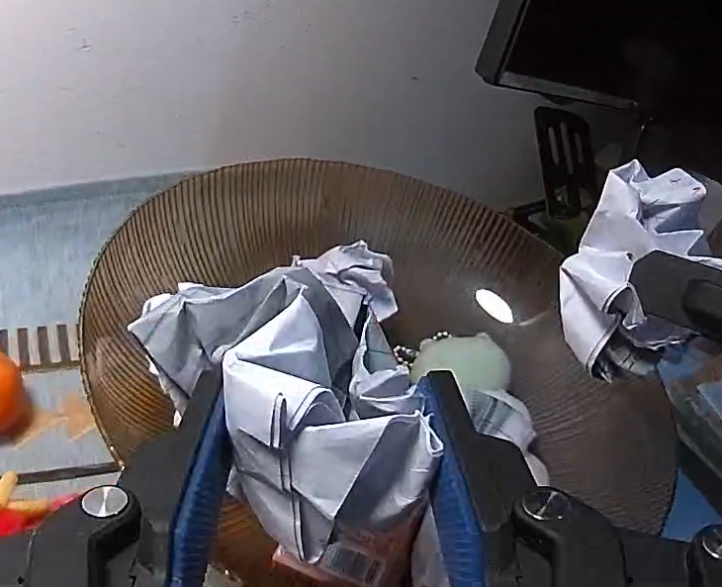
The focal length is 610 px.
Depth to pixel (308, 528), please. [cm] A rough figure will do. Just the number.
10

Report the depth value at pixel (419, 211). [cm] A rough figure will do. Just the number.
36

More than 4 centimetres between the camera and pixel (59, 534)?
yes

